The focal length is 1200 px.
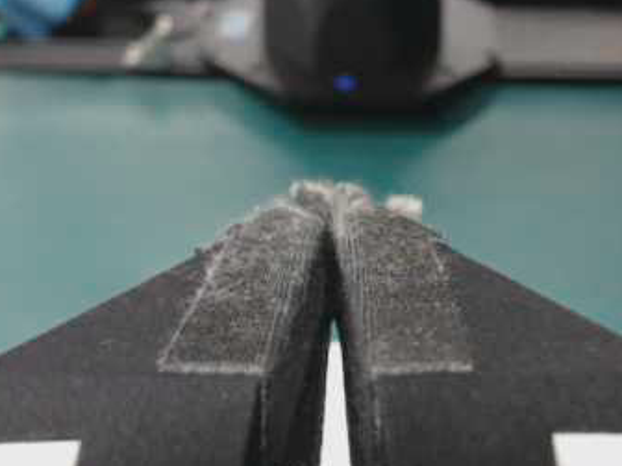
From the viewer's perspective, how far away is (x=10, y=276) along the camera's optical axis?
0.621m

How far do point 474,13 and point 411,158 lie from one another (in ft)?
0.564

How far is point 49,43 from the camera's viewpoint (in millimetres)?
836

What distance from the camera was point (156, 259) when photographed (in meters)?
0.632

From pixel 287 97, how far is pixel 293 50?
32mm

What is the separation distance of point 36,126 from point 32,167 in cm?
4.9

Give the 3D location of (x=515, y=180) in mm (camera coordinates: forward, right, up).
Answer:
(694, 119, 31)

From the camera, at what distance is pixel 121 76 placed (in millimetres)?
805

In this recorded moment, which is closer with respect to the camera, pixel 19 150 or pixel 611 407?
pixel 611 407

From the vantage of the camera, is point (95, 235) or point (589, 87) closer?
point (95, 235)

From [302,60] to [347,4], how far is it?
5.0cm

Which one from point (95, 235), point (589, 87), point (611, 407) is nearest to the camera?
point (611, 407)

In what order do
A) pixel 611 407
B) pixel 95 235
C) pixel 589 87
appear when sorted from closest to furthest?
1. pixel 611 407
2. pixel 95 235
3. pixel 589 87

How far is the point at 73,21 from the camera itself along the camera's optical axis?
0.869 m

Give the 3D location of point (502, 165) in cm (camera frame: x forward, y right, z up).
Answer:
(70.8, 11.3, 4.0)

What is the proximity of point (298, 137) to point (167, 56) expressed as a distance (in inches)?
5.21

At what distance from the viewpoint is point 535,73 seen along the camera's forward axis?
31.31 inches

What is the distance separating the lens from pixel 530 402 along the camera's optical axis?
84mm

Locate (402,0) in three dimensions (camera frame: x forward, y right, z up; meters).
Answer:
(0.732, 0.056, 0.143)

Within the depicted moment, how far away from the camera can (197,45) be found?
0.820 m

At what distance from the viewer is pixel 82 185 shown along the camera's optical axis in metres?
0.692

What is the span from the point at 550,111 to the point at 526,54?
0.073 metres
